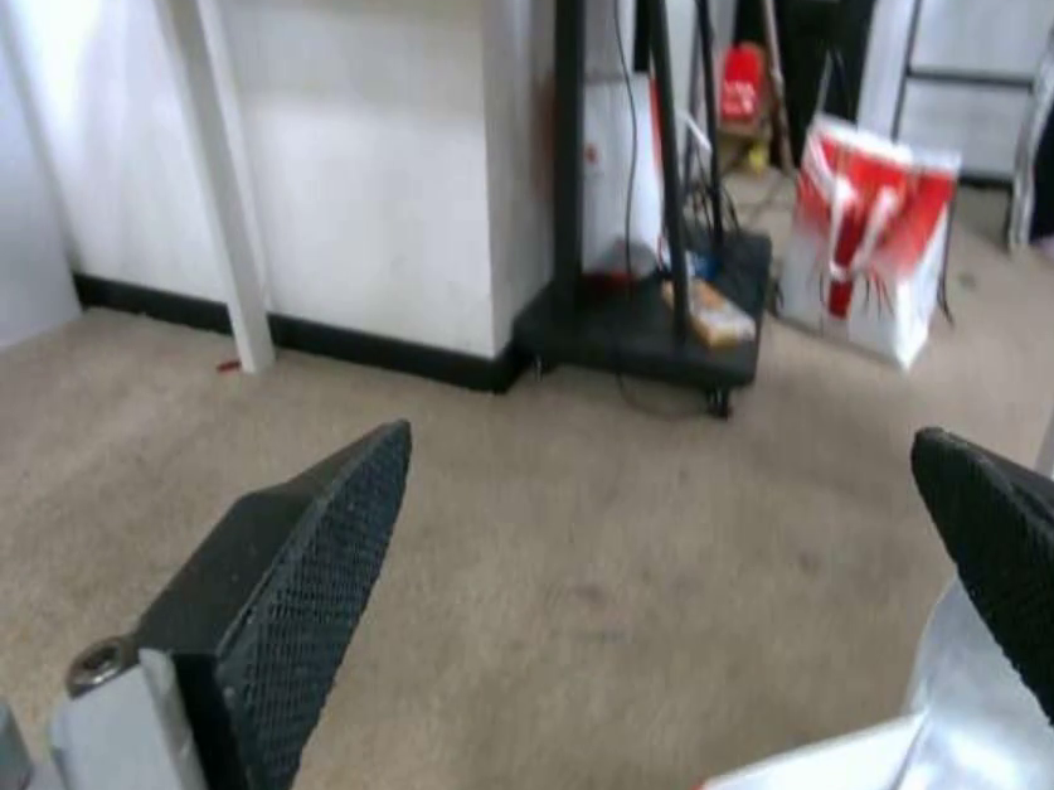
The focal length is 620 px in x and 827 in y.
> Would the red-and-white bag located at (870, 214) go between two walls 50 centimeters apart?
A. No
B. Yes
B
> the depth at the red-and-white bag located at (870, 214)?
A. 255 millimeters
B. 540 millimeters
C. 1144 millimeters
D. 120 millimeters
C
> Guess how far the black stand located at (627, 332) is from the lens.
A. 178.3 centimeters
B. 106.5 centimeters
B
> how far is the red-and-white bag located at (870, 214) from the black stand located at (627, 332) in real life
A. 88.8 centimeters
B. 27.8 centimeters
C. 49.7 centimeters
C
